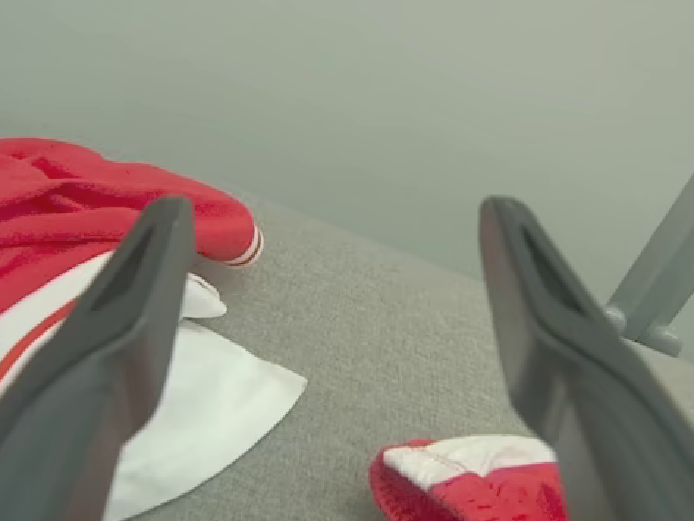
point (537, 291) camera depth (m):
0.089
farther target (point (126, 212), point (405, 143)):
point (405, 143)
distant one of point (313, 122), point (324, 239):
point (313, 122)
point (241, 52) distance from lens (m):
0.691
